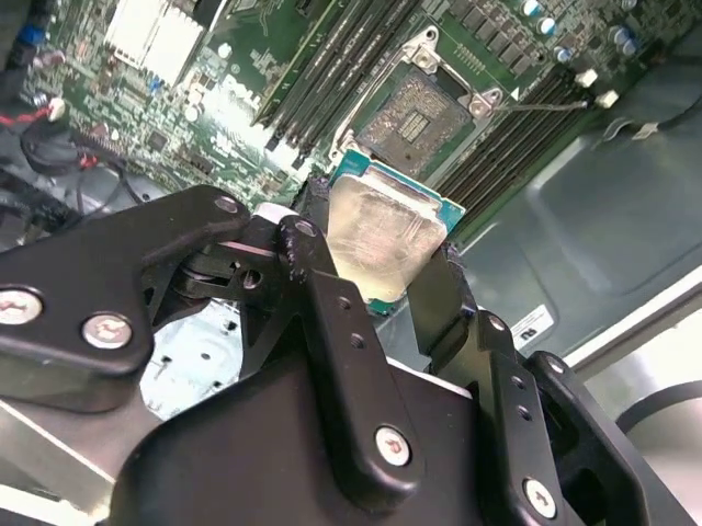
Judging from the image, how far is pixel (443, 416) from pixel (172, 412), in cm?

Going straight from pixel (443, 416) to pixel (172, 412) covers 29.5 cm.

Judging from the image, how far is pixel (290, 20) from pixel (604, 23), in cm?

Going straight from pixel (290, 20) to pixel (604, 23) covers 18.3 cm.

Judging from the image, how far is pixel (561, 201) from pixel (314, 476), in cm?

Going straight from pixel (561, 201) to pixel (314, 476) covers 26.5 cm.

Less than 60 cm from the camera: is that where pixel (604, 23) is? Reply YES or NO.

YES

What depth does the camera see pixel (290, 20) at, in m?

The distance from the camera to pixel (290, 20) is 0.252 m.

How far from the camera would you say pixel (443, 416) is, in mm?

The depth of pixel (443, 416) is 82 mm.

